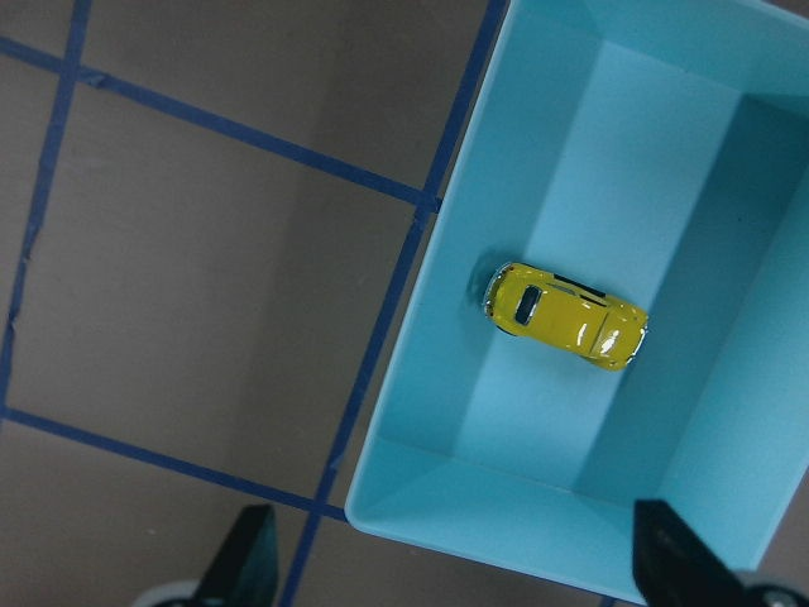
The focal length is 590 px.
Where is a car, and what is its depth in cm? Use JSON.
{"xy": [532, 302], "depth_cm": 36.9}
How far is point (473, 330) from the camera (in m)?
0.405
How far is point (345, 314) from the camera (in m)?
0.405
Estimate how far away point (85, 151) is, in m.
0.379
